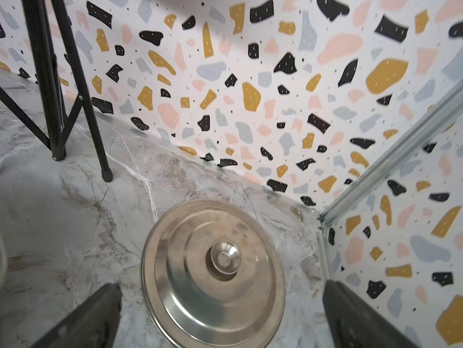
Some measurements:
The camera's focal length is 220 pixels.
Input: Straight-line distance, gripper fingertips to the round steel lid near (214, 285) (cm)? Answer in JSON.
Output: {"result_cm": 28.2}
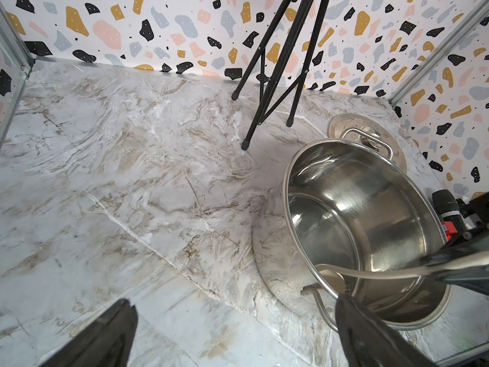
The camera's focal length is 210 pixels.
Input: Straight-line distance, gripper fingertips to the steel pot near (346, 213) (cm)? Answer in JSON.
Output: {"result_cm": 44.0}
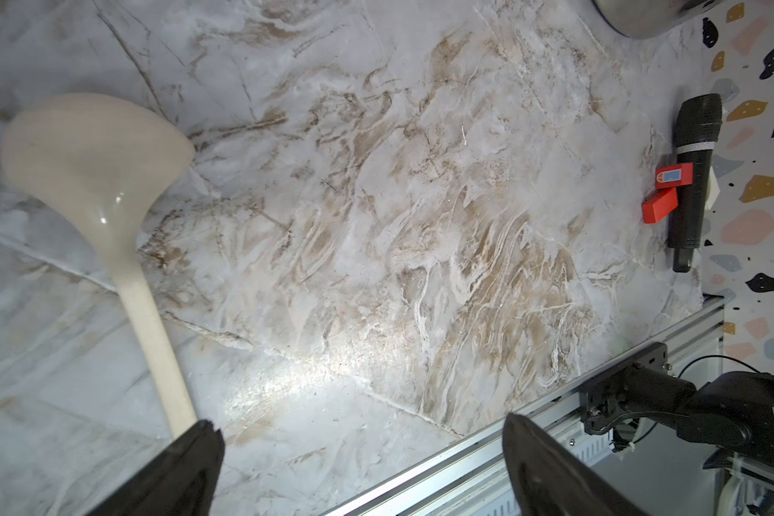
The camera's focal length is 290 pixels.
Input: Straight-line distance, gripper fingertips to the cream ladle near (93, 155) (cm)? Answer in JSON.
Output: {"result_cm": 18.4}
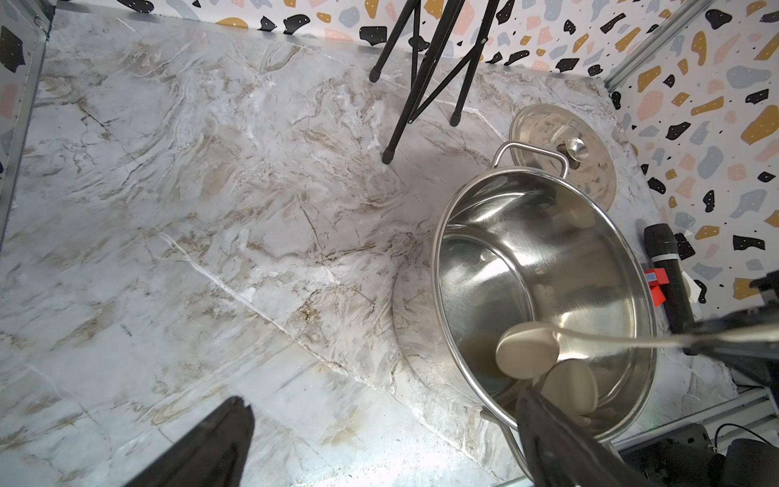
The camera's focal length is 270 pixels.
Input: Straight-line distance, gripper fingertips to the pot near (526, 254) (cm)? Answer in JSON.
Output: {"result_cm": 41.5}
